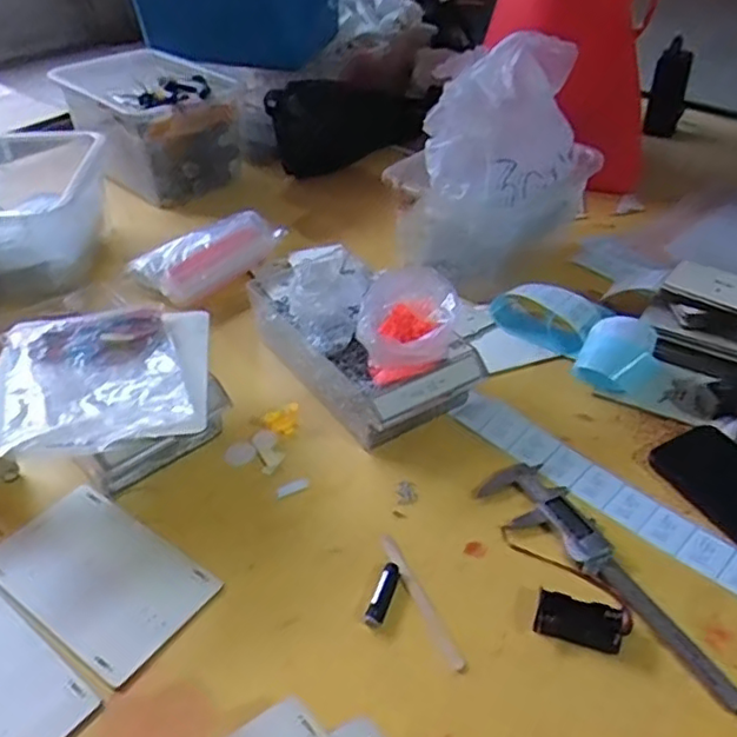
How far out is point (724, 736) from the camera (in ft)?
1.46

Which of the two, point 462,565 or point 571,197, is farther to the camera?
point 571,197

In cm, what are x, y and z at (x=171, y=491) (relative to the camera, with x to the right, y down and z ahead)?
(-16.8, 10.5, 60.8)

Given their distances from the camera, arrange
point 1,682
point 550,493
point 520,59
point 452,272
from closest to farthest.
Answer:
point 1,682
point 550,493
point 520,59
point 452,272

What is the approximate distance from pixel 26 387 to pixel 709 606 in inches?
21.65

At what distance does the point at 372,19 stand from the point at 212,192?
52.0cm

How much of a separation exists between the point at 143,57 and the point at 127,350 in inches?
28.36

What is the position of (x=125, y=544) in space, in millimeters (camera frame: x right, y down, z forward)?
(-191, 138, 559)

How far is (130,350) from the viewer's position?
63.4 cm

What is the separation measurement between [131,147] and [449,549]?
75.5 centimetres

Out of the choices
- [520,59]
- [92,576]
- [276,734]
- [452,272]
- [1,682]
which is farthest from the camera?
[452,272]

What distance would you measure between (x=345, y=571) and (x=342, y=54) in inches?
41.66

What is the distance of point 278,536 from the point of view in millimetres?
568

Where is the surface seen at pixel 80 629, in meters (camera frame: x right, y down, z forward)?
(-0.203, 0.184, 0.503)

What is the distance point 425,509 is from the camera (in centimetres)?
59.3

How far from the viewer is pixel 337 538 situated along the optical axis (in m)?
0.56

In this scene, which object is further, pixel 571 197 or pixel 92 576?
pixel 571 197

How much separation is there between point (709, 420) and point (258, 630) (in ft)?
1.49

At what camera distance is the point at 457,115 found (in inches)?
31.00

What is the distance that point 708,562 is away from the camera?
548 millimetres

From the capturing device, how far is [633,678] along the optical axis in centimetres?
47.5

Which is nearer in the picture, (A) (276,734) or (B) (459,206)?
(A) (276,734)

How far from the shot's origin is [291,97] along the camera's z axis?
112.1 cm
